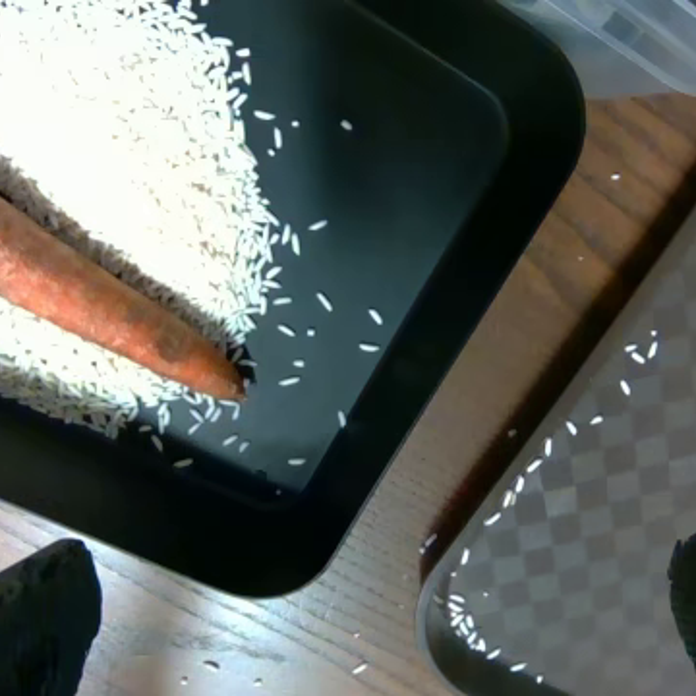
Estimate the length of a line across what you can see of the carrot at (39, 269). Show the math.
Real size ≈ 2.2 cm
Endpoints: (19, 304), (58, 240)
Apparent size = sqrt((58 - 19)^2 + (304 - 240)^2) = 75 px
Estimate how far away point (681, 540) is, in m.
0.25
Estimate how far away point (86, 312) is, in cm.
18.7
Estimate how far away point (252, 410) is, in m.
0.22
